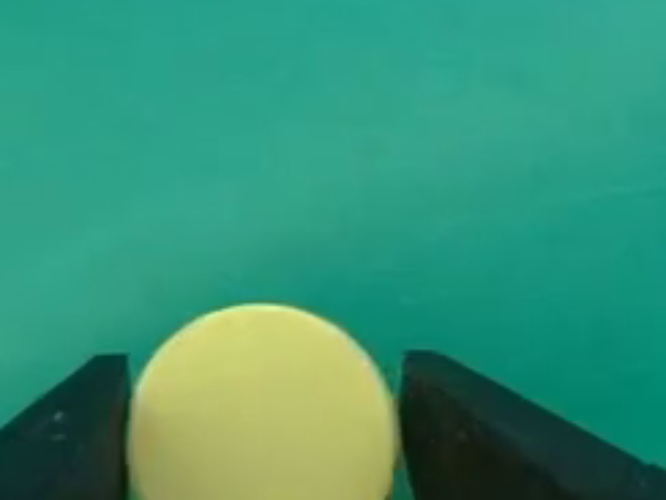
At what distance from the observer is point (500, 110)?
0.167 metres

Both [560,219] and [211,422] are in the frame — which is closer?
[211,422]

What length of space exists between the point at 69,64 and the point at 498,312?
90 millimetres

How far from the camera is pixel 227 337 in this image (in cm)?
10.5

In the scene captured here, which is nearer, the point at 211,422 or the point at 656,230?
the point at 211,422

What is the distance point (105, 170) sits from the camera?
0.159 meters

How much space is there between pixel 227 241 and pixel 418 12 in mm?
55

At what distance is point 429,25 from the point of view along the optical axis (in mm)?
166

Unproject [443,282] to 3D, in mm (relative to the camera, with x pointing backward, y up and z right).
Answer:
(-164, -6, 19)

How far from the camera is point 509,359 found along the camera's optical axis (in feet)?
0.538

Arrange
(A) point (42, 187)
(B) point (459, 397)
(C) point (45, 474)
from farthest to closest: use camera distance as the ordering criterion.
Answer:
1. (A) point (42, 187)
2. (B) point (459, 397)
3. (C) point (45, 474)

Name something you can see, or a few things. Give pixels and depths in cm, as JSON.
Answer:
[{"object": "yellow cylinder", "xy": [257, 438], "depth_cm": 10.5}]

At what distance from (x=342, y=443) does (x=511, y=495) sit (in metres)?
0.029

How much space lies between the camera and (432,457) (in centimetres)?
9.5

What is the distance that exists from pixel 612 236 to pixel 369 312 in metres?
0.045

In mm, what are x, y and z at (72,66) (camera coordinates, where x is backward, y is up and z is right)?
(-160, 34, -49)

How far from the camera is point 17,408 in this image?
155mm

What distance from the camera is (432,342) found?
0.534 feet
